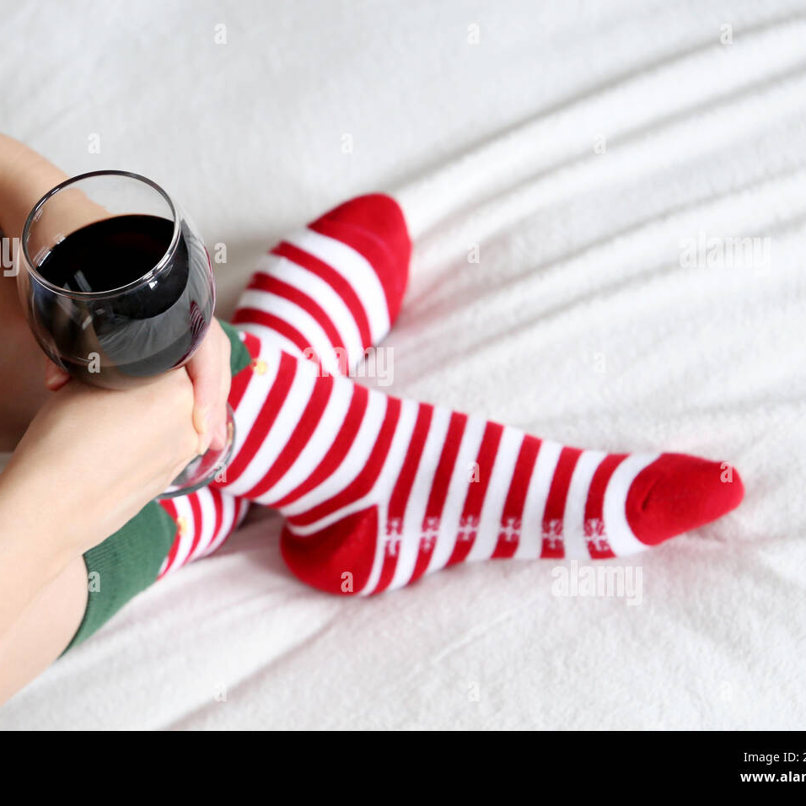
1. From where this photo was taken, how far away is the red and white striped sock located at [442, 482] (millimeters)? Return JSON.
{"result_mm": 800}
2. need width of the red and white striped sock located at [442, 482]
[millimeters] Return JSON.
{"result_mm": 92}
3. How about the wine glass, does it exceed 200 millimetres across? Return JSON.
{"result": false}
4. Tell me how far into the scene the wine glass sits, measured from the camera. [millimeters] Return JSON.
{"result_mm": 549}
